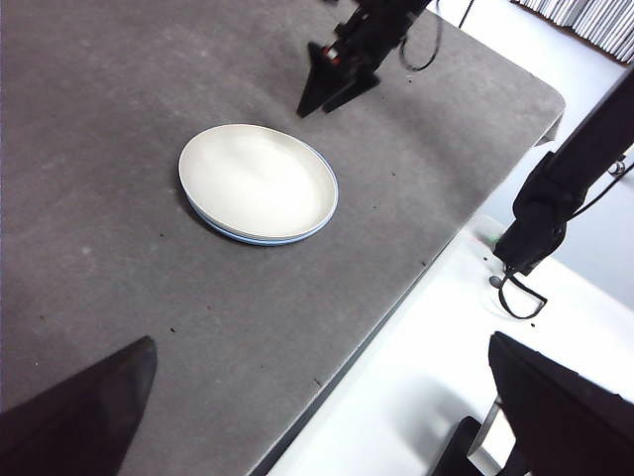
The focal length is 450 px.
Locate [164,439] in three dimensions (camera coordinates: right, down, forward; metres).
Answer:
(-0.143, 0.180, 0.405)

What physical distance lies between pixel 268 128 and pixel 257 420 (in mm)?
426

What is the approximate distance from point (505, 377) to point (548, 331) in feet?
1.710

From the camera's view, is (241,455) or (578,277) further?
(578,277)

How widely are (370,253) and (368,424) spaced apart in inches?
8.45

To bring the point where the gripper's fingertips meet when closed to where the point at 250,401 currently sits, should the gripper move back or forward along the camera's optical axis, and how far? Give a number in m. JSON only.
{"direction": "forward", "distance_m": 0.318}

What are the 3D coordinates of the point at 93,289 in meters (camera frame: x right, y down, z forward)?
(-0.240, 0.053, 0.471)

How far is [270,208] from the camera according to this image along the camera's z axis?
1.888 ft

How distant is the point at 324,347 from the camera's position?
0.492m

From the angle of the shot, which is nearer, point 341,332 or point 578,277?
point 341,332

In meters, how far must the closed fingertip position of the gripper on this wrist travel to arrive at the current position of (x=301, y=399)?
0.357

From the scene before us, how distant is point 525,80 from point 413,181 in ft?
1.500

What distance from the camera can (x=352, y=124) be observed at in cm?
73.4

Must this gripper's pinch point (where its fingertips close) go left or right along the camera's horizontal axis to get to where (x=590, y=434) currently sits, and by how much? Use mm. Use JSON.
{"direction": "right", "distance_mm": 47}

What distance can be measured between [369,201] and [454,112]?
0.997ft

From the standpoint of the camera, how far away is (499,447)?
353mm

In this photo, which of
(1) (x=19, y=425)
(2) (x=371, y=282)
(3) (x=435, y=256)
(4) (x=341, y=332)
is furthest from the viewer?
(3) (x=435, y=256)

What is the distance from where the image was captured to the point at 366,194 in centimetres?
64.7

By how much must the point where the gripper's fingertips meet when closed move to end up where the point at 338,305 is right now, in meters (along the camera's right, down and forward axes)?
(0.015, 0.050, 0.404)

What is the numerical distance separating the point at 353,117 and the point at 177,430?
534mm

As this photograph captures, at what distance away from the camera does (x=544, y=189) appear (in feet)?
1.747

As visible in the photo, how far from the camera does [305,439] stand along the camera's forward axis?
1.419ft

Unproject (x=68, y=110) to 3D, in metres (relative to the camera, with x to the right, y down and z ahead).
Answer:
(-0.346, -0.173, 0.611)

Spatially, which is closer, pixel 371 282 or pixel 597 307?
pixel 371 282

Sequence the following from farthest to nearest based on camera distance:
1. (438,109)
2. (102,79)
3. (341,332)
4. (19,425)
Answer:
(438,109) → (102,79) → (341,332) → (19,425)

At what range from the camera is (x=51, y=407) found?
86mm

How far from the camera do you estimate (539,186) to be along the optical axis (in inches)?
21.09
